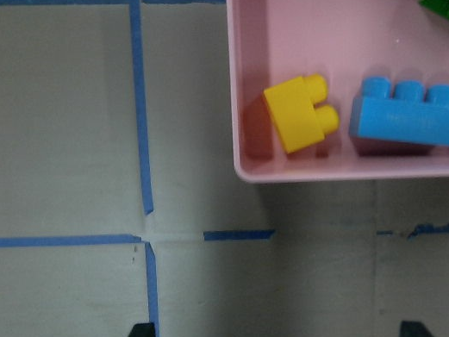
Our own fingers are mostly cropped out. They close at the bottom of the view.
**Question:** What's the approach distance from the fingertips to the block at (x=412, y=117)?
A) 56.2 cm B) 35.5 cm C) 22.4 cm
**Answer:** C)

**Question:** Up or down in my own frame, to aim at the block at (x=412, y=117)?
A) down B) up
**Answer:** B)

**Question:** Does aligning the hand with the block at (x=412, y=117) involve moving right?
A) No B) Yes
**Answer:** B)

